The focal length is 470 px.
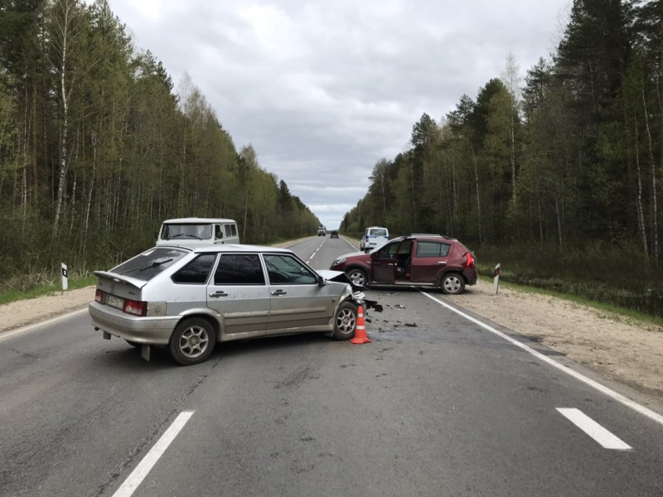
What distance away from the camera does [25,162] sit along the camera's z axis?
18062 mm

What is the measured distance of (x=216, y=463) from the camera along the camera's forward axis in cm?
347

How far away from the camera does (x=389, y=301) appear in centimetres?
1259

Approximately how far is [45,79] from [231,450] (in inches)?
1038

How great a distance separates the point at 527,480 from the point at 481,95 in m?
44.2

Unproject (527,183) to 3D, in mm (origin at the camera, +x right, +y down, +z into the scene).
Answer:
(13693, -4545, 32750)

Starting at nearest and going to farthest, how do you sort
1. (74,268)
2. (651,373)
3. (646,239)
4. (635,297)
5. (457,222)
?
1. (651,373)
2. (635,297)
3. (74,268)
4. (646,239)
5. (457,222)

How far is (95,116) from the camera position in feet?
73.5

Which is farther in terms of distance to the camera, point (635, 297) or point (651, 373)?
point (635, 297)

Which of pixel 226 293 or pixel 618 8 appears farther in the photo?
pixel 618 8

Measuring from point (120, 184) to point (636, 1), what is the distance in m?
30.7

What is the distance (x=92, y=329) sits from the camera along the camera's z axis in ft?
28.8

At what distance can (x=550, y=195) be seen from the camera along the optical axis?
31000mm

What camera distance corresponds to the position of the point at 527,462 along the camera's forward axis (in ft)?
11.6

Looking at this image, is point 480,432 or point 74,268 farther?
point 74,268

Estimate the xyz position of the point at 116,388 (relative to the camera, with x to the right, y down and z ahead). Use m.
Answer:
(-2.40, 1.57, 5.23)

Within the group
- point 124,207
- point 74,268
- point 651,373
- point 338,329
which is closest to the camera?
point 651,373

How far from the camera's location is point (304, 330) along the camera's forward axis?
288 inches

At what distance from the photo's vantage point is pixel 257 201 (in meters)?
68.2

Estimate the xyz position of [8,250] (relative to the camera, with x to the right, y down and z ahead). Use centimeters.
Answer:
(-1108, 7, 1609)

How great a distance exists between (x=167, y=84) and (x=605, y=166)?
37.9 m

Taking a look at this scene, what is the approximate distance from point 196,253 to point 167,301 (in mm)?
826

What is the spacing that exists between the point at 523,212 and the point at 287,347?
3207cm
